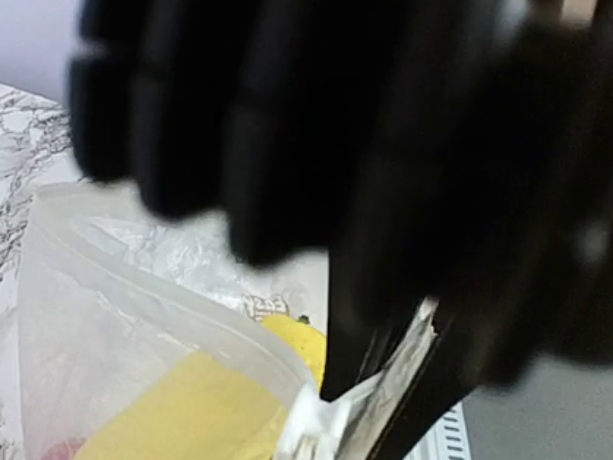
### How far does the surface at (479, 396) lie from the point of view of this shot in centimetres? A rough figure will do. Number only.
49

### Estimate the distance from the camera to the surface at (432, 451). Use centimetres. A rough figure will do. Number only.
41

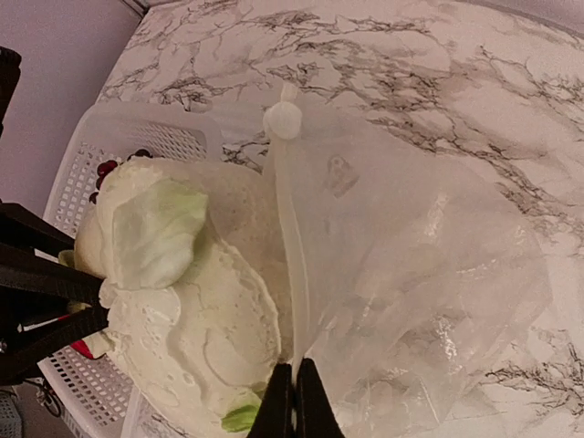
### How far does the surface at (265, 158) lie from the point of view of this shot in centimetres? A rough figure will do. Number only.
33

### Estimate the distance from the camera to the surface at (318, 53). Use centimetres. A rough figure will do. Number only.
34

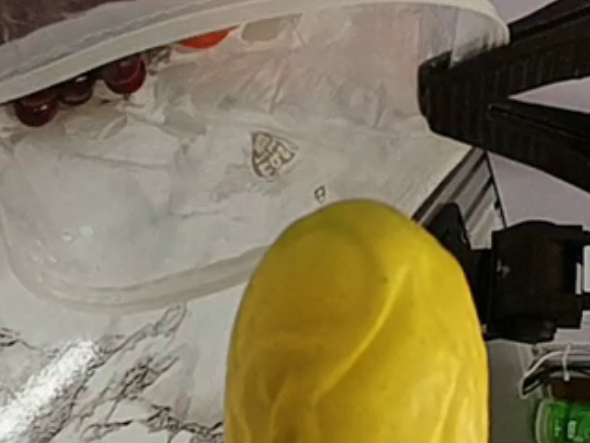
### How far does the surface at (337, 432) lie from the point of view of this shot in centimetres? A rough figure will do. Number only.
8

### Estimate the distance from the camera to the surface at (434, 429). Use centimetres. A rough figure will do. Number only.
8

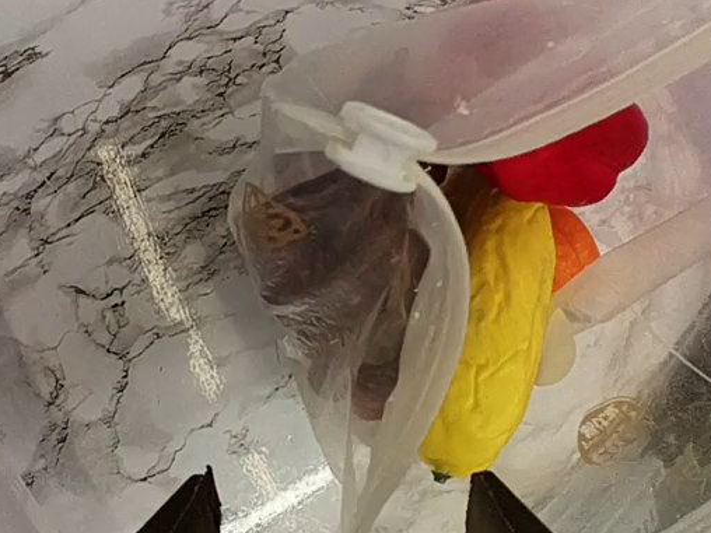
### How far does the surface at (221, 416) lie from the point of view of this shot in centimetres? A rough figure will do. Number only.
22

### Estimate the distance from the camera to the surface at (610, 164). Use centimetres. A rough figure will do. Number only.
15

